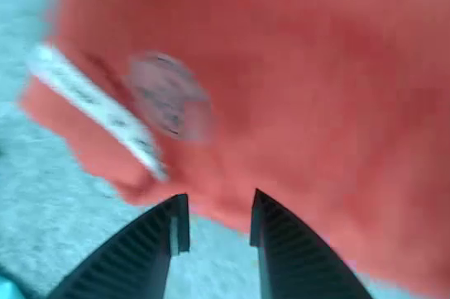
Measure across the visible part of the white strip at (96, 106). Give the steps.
Actual size: about 7.6 cm
Endpoints: (33, 52), (160, 161)
Apparent size = sqrt((160 - 33)^2 + (161 - 52)^2) = 167 px
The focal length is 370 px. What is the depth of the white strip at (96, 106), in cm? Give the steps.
Distance from the camera = focal length * actual size / apparent size = 370 * 7.6 / 167 = 16.8 cm
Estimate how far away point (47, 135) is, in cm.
18.3
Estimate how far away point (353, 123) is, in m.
0.162
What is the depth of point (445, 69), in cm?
15.0
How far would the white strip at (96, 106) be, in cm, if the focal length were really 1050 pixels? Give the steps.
Distance from the camera = focal length * actual size / apparent size = 1050 * 7.6 / 167 = 47.8 cm
